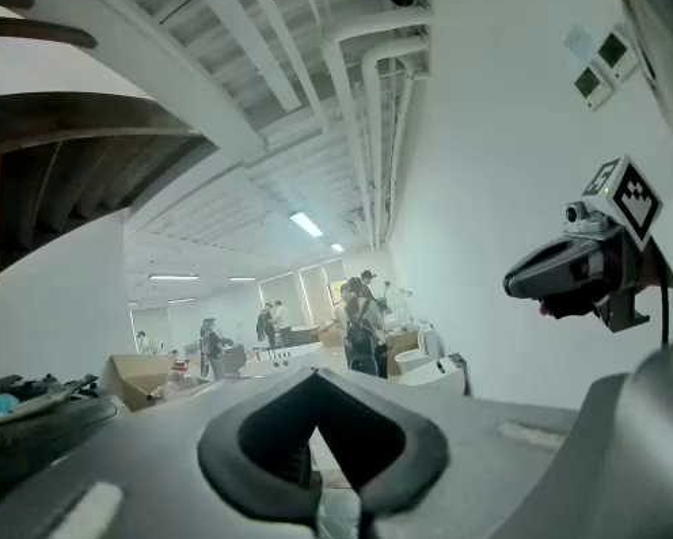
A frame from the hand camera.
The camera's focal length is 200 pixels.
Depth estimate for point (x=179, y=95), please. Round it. It's roughly 63 centimeters from the lens.
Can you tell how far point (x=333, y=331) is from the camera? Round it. About 507 centimeters from the camera.
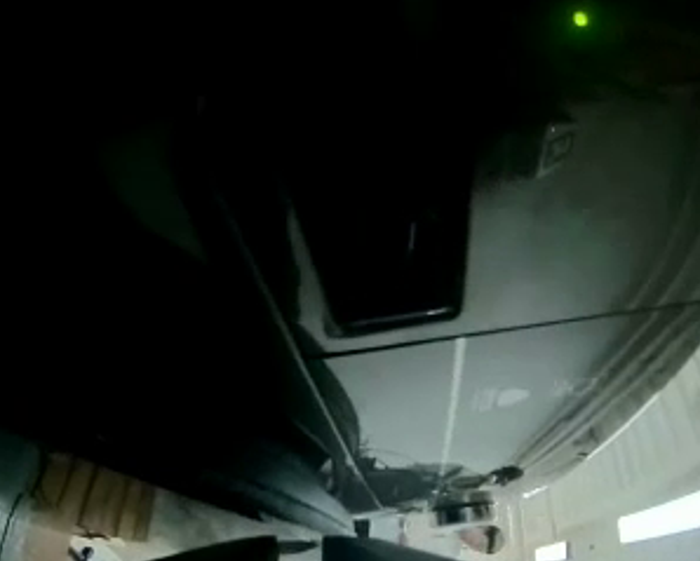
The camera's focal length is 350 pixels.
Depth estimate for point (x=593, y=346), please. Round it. It's roughly 10 centimeters from the lens.
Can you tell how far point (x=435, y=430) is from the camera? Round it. About 13 centimeters from the camera.
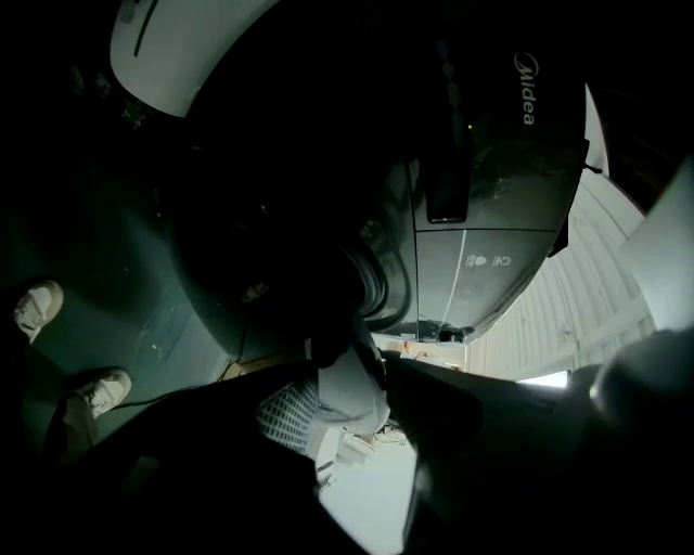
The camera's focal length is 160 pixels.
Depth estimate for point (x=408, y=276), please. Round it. It's roughly 19 centimeters from the lens.
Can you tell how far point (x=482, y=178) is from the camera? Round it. About 8 centimeters from the camera.
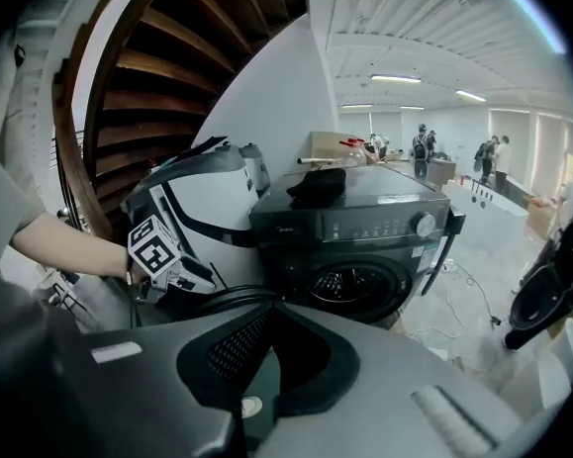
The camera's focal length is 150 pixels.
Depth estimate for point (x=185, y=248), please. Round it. It's roughly 61 centimeters from the lens.
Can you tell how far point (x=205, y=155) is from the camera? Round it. About 55 centimeters from the camera.
